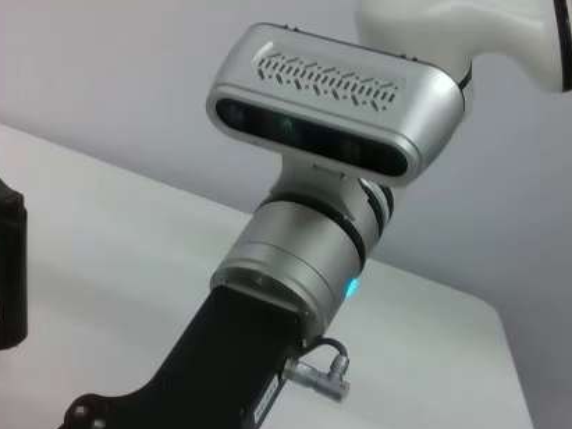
Along the camera's viewing axis, the spot at pixel (57, 227) is 70 cm out.
The camera is separated from the spot at pixel (401, 244) by 89 cm.
Going straight from the spot at pixel (217, 255) to the spot at pixel (213, 346) covers 42 cm.
Along the camera's viewing axis, the spot at pixel (539, 142) is 85 cm out.
The spot at pixel (457, 25) and the spot at pixel (394, 265) differ in depth, and the closer of them is the spot at pixel (457, 25).
A string stretched from the spot at pixel (394, 265) to the spot at pixel (539, 142) would measure 19 cm.
From where the picture was taken, the spot at pixel (217, 255) is about 76 cm away.
The scene depth at the spot at pixel (213, 346) is 35 cm.
